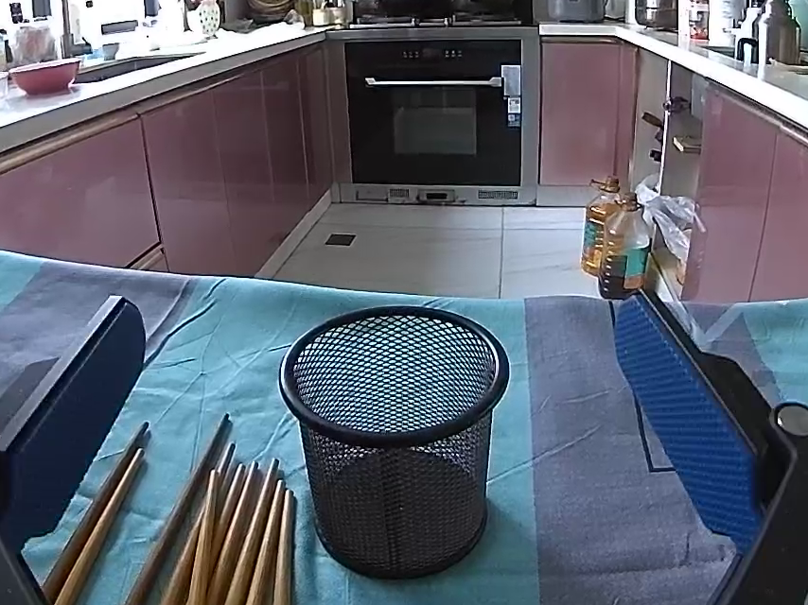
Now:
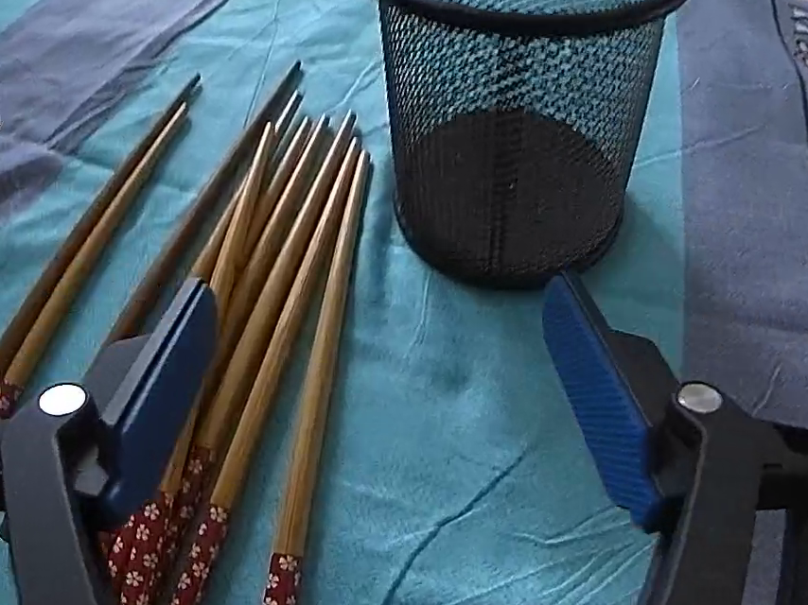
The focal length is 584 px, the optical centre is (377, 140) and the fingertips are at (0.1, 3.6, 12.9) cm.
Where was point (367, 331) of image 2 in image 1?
out of view
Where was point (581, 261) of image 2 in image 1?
[457, 553]
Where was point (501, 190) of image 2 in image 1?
[390, 523]
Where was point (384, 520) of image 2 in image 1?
out of view
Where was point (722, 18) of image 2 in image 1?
[568, 341]
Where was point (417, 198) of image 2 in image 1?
[333, 525]
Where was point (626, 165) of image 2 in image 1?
[483, 484]
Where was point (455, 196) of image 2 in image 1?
[361, 522]
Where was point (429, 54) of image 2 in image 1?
[337, 456]
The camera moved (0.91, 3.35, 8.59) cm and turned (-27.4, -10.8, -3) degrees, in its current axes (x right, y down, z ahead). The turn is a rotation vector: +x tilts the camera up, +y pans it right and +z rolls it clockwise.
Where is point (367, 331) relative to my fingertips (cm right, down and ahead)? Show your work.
Match in image 1: out of view, so can't triangulate
Depth ≈ 16.9 cm
Right of the camera ≈ -0.3 cm
Down from the camera ≈ 5.7 cm
From the fingertips = (right, down, depth) − fingertips = (-0.3, 5.7, 16.9) − (0.1, 3.6, 12.9) = (-0.4, 2.1, 4.0) cm
Is that point where the fingertips would close? no
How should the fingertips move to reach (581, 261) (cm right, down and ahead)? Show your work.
Match in image 1: (457, 553)
Lens distortion: too large to triangulate
Depth ≈ 17.4 cm
Right of the camera ≈ 6.5 cm
Down from the camera ≈ 3.8 cm
From the fingertips = (right, down, depth) − fingertips = (6.5, 3.8, 17.4) − (0.1, 3.6, 12.9) = (6.4, 0.2, 4.5) cm
Is that point where the fingertips would close? no
